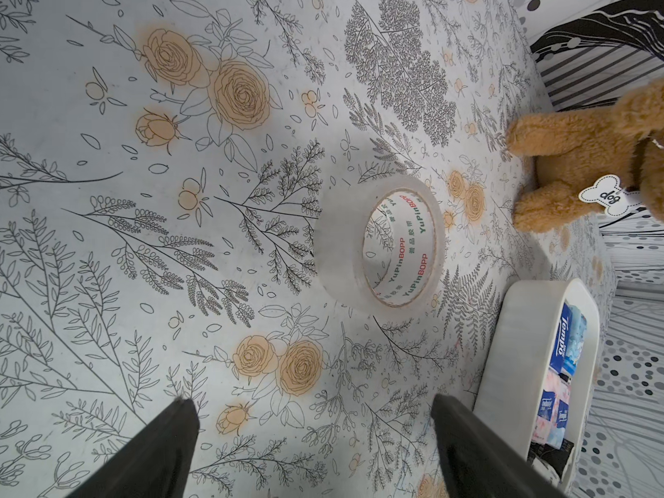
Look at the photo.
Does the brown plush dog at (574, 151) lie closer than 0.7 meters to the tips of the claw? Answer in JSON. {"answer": true}
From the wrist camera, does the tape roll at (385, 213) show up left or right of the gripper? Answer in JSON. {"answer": "right"}
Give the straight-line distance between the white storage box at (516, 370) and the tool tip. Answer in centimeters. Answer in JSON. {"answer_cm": 33.5}
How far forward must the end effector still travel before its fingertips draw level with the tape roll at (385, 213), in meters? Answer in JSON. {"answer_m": 0.175}
